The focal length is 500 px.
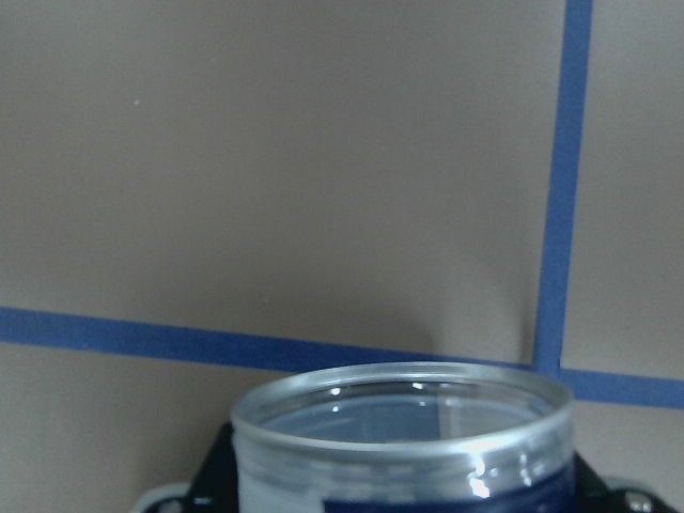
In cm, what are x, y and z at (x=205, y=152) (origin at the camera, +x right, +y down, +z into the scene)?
(-4.2, -3.2, 15.1)

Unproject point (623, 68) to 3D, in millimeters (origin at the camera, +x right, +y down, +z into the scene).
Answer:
(96, -65, 170)

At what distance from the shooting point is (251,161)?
0.500 feet

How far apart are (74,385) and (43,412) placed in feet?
0.037

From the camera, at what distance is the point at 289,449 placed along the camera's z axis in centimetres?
11.9

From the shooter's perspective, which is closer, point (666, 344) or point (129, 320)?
point (129, 320)

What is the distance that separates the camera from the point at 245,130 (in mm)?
153

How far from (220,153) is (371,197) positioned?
1.90 inches

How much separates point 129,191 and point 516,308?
12.6cm

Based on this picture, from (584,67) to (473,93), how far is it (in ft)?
0.134

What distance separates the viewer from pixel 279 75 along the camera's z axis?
0.508 feet

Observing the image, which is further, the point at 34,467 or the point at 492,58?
the point at 492,58

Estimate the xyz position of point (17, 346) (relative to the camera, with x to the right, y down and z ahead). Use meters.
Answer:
(-0.094, 0.026, 0.142)

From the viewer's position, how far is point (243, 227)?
15.1cm

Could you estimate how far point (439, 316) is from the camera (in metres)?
0.158

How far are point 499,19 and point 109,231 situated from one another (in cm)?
14.2

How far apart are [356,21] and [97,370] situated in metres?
0.133

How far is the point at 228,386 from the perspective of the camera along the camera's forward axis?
0.489ft

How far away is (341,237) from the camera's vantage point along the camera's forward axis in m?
0.155

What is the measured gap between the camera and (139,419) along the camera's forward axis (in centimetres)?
14.5
